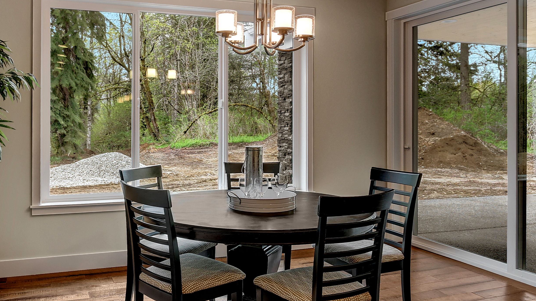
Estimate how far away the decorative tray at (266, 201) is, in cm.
259.6
